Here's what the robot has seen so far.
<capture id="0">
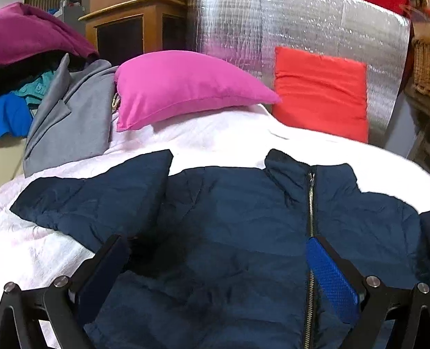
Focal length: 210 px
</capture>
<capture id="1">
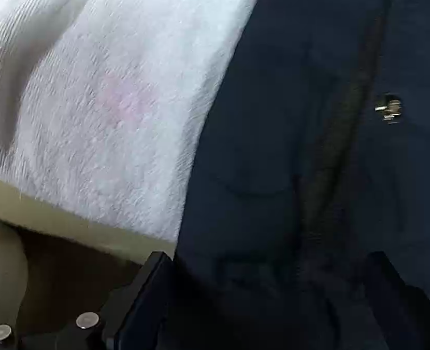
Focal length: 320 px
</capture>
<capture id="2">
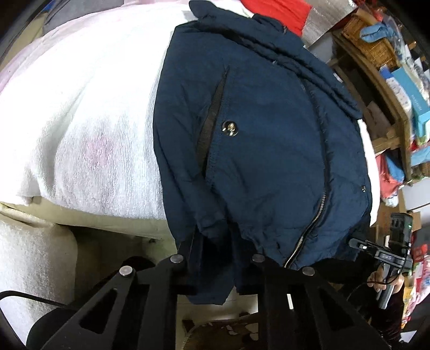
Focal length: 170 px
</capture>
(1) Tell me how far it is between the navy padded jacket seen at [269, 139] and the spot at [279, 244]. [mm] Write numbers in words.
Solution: One hundred six millimetres.
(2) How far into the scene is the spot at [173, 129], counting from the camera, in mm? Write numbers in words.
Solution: One hundred eighteen millimetres.
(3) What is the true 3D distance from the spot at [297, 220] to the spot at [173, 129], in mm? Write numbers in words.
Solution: One hundred forty-seven millimetres.
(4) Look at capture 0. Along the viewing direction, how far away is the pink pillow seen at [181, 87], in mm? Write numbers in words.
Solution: Four hundred ten millimetres.
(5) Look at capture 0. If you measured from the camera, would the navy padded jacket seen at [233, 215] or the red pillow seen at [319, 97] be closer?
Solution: The navy padded jacket.
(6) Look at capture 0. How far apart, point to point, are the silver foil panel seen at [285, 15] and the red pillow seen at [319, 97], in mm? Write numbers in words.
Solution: Three hundred eighty-five millimetres.
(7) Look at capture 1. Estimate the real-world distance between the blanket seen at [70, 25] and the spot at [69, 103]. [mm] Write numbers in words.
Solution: Thirty-six millimetres.
